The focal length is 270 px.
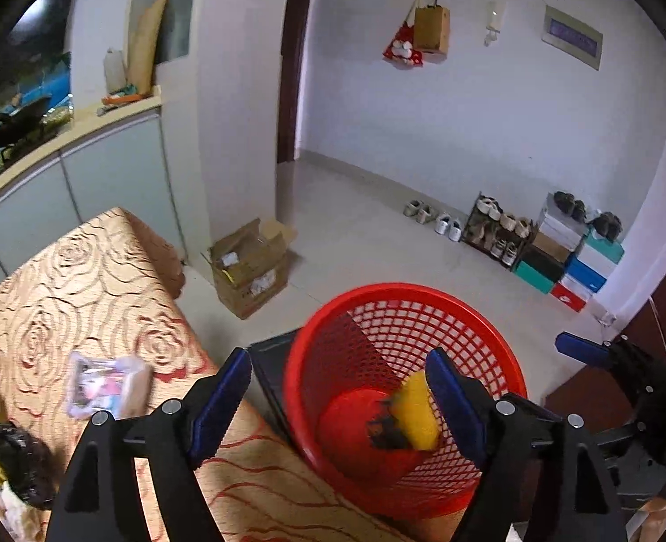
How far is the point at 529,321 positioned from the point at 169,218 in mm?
1754

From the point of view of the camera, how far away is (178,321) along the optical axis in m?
0.191

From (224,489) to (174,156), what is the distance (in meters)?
0.959

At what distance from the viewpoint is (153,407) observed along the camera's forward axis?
137 millimetres

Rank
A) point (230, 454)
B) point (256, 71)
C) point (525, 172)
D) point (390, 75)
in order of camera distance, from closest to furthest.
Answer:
1. point (230, 454)
2. point (256, 71)
3. point (525, 172)
4. point (390, 75)

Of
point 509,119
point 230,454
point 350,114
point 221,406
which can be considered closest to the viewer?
point 221,406

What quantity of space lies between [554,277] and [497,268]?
0.386 metres

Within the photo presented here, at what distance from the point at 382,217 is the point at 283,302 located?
88.8 centimetres

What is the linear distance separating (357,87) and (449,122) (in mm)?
697

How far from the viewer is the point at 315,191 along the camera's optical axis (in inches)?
70.81

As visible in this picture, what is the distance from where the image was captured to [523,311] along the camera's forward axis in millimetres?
1186

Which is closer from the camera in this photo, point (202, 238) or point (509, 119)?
point (202, 238)

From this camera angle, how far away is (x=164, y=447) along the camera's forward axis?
0.051 m

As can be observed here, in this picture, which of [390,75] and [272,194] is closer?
[272,194]

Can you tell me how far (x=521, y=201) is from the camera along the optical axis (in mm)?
1387

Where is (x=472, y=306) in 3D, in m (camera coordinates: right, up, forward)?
(0.665, -0.164, 1.179)

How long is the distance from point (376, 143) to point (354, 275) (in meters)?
1.120

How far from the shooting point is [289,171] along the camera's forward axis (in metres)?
2.023

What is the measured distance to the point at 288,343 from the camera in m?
0.392

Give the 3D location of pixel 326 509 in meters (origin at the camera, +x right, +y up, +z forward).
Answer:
(-0.004, -0.132, 0.110)

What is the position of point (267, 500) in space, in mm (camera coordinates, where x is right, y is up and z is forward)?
(-38, -127, 110)

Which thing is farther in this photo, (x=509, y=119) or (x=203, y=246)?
(x=509, y=119)

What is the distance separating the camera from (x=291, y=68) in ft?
5.379
